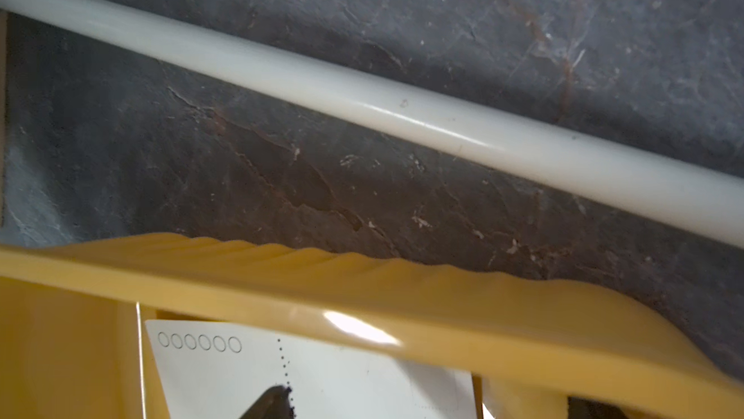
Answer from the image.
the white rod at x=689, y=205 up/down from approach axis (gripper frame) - 0.052 m up
